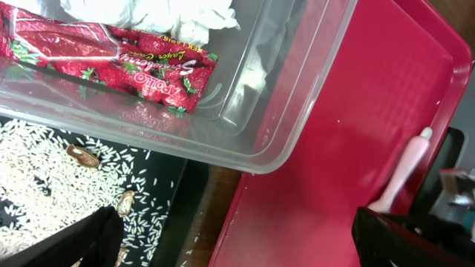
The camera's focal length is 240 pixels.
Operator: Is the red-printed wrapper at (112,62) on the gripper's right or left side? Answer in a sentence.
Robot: Compared with the jaws, the red-printed wrapper at (112,62) is off to the left.
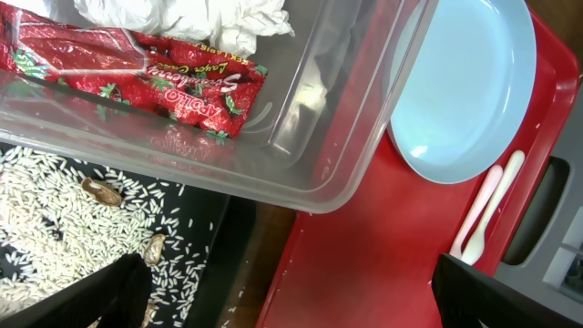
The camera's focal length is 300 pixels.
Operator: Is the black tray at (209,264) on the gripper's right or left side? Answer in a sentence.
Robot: Compared with the jaws, the black tray at (209,264) is off to the left.
